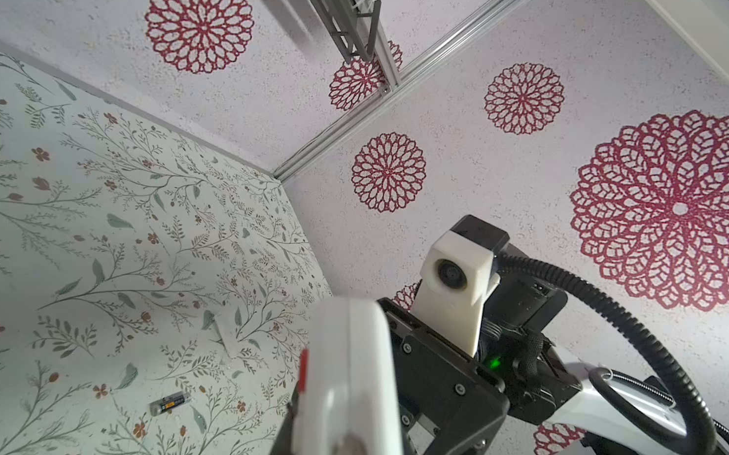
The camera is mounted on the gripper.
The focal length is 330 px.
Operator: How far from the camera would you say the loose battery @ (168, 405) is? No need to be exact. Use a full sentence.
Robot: Relative to the camera, the loose battery @ (168, 405) sits at a depth of 33 cm.
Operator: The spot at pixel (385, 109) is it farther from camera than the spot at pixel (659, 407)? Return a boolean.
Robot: true
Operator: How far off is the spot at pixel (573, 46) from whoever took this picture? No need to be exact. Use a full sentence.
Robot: Judging by eye, the spot at pixel (573, 46) is 80 cm from the camera.
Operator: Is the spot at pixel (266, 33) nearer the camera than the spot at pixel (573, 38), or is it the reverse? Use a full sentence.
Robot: Of the spot at pixel (573, 38) and the spot at pixel (266, 33), the one nearer the lens is the spot at pixel (266, 33).
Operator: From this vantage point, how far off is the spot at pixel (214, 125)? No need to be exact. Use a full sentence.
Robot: The camera's distance to the spot at pixel (214, 125) comes out to 71 cm.
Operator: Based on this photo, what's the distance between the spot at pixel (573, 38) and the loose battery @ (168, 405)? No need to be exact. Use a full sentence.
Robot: Measured in 3D, the distance from the spot at pixel (573, 38) to the loose battery @ (168, 405) is 102 cm.
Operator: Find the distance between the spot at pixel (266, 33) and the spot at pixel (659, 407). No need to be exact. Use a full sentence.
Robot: distance from the spot at pixel (266, 33) to the spot at pixel (659, 407) is roughly 75 cm
